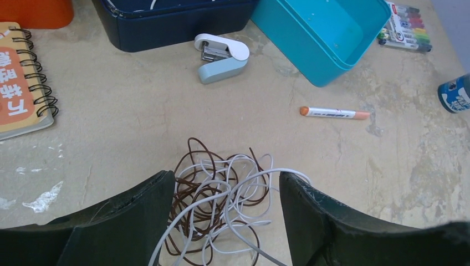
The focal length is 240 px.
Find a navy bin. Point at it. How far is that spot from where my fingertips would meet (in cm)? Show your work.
Where the fingertips would meet: pixel (226, 175), depth ≈ 14.8 cm
Navy bin: pixel (142, 29), depth ≈ 23.9 cm
Ahead = object depth − fingertip depth = 23.9 − 14.8 = 9.1 cm
Right of the fingertips ≈ -8.9 cm
Down from the fingertips ≈ -13.2 cm
Total distance = √(ahead² + right² + down²) = √(9.1² + (-8.9)² + (-13.2)²) = 18.3 cm
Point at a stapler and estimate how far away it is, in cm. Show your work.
Pixel: (225, 52)
Edge pixels: (202, 59), (248, 52)
Size in pixels = √((248 − 202)² + (59 − 52)²) = 47 px
Real size ≈ 5.8 cm
Depth = focal length × real size ÷ size in pixels = 240 × 5.8 ÷ 47 = 29.6 cm
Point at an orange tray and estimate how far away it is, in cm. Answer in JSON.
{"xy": [38, 14], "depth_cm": 22.4}
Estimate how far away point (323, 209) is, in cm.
8.4
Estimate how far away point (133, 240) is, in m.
0.090
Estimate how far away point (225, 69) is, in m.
0.279
